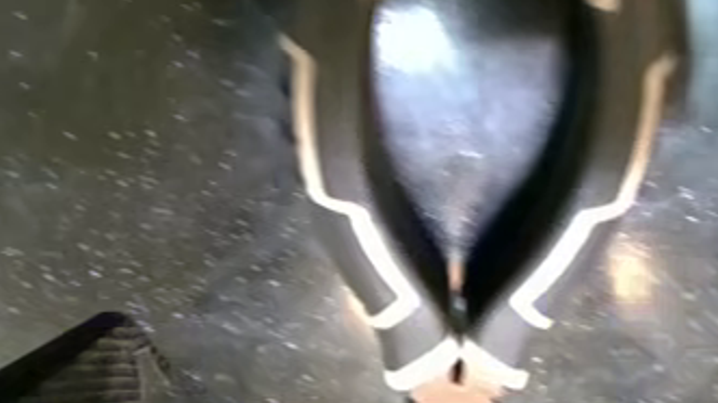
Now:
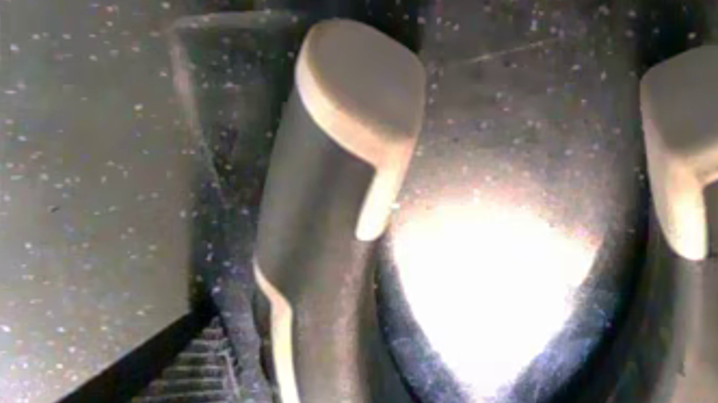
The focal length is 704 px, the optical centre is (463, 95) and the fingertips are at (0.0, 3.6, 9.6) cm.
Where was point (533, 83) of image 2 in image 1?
out of view
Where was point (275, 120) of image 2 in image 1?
out of view
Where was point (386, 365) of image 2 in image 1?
[379, 156]
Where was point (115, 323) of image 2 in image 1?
[158, 127]
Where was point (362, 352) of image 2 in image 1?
[362, 117]
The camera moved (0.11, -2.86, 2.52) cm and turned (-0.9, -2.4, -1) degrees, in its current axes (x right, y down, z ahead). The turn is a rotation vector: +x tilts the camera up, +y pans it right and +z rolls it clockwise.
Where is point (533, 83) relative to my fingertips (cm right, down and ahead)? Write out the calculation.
In image 1: out of view, so can't triangulate
Depth by eye ≈ 7.8 cm
Right of the camera = (x − centre x) × depth / focal length = (533 − 463) × 7.8 / 704 = 0.8 cm
Down from the camera = (y − centre y) × depth / focal length = (83 − 95) × 7.8 / 704 = -0.1 cm
From the fingertips = (right, down, depth) − fingertips = (0.8, -0.1, 7.8) − (0.0, 3.6, 9.6) = (0.8, -3.7, -1.8) cm
Between the fingers? no
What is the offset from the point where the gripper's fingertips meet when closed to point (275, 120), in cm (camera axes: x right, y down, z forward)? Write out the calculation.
In image 1: out of view, so can't triangulate
Depth by eye ≈ 7.9 cm
Right of the camera = (x − centre x) × depth / focal length = (275 − 463) × 7.9 / 704 = -2.1 cm
Down from the camera = (y − centre y) × depth / focal length = (120 − 95) × 7.9 / 704 = 0.3 cm
From the fingertips = (right, down, depth) − fingertips = (-2.1, 0.3, 7.9) − (0.0, 3.6, 9.6) = (-2.1, -3.3, -1.7) cm
Between the fingers? no
